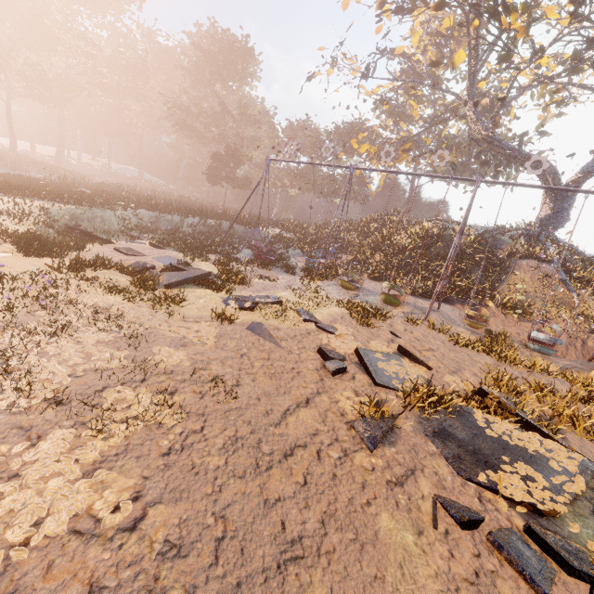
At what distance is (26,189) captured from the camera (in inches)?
688

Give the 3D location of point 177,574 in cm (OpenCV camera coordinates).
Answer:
(-103, 240, 257)

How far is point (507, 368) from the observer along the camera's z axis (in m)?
9.41

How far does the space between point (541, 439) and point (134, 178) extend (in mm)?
82891

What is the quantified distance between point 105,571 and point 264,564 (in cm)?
141

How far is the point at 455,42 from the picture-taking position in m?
39.7

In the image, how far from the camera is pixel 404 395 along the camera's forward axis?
20.6 ft

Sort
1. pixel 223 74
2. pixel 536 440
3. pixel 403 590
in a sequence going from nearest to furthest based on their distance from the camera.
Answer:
1. pixel 403 590
2. pixel 536 440
3. pixel 223 74

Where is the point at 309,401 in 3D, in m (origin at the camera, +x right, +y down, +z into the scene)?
(0.24, 2.02, 5.75)

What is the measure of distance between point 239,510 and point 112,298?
6.36m

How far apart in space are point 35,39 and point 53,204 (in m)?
47.5

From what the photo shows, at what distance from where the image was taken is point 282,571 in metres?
2.96

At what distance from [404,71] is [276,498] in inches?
2187

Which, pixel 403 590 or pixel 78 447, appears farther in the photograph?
pixel 78 447

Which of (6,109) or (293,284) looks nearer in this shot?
(293,284)

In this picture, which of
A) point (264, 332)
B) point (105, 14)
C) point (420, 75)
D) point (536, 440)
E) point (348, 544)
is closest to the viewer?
point (348, 544)

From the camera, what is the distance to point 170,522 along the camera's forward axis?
292 centimetres

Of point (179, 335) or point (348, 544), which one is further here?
point (179, 335)

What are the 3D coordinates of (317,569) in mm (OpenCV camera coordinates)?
(217, 2827, 3082)

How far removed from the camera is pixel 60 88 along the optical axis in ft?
152

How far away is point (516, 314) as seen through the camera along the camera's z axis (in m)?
16.2

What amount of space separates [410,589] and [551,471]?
349 cm

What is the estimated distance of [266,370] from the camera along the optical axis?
6.51 meters
